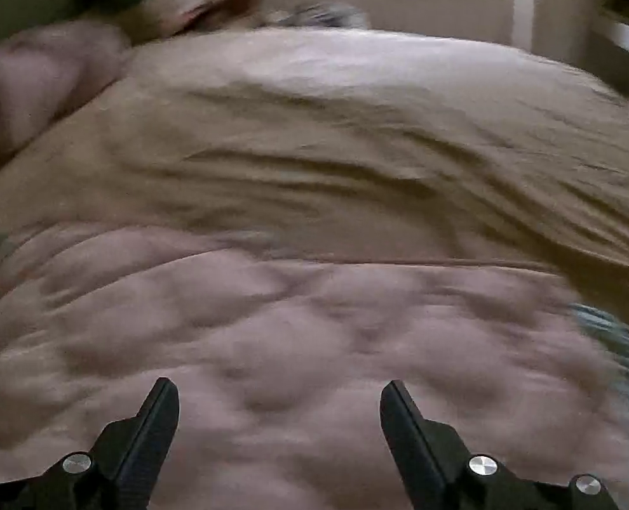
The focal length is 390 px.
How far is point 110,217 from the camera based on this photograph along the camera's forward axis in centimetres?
43.8

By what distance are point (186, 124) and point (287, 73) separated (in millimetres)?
294

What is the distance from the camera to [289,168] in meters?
0.489

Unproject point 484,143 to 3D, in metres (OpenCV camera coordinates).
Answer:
(0.252, -0.168, 0.522)

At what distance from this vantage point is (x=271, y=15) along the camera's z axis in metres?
1.865

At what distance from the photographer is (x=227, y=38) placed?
123.7 centimetres

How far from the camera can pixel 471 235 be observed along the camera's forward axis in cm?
37.9

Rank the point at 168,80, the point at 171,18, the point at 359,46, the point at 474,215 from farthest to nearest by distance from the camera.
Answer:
1. the point at 171,18
2. the point at 359,46
3. the point at 168,80
4. the point at 474,215

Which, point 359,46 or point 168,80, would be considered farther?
point 359,46

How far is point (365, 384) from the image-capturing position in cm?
18.2

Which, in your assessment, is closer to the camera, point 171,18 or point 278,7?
point 171,18

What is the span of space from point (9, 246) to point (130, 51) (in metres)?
1.246

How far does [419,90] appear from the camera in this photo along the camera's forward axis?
695mm

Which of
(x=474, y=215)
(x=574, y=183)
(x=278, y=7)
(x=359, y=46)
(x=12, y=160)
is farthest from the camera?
(x=278, y=7)

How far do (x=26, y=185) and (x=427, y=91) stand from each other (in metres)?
0.766

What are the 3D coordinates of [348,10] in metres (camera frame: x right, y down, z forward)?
(0.228, -1.441, 1.958)

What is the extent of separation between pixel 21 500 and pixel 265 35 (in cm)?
142.2

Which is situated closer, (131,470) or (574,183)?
(131,470)

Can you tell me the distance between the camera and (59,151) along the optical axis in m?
0.631

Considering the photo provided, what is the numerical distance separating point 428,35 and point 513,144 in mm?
1989

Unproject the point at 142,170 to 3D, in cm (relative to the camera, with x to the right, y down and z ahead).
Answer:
(-24.8, -12.8, 52.1)

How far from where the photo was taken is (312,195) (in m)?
0.444

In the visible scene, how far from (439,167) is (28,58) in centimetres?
88.7
